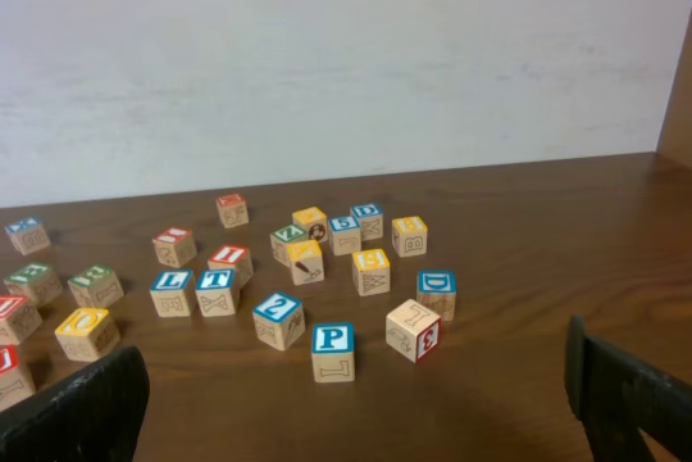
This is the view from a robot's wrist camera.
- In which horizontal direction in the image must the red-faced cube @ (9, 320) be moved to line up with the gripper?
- right
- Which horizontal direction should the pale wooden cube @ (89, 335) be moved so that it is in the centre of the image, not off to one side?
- right
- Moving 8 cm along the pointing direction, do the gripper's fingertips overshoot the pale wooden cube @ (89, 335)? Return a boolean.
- false
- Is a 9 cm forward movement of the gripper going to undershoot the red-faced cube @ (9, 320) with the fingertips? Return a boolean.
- true
